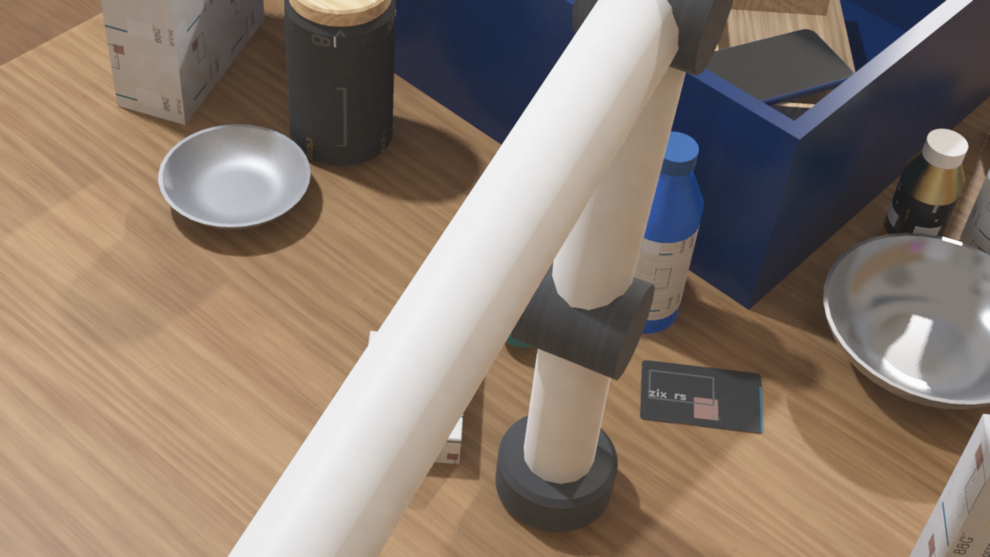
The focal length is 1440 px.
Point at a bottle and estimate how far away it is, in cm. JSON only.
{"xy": [928, 186], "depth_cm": 107.2}
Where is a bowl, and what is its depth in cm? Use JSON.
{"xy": [234, 176], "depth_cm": 113.2}
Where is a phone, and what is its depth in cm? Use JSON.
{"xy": [781, 66], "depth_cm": 119.6}
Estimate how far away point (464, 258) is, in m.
0.573
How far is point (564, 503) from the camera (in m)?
0.909
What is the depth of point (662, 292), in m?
1.024
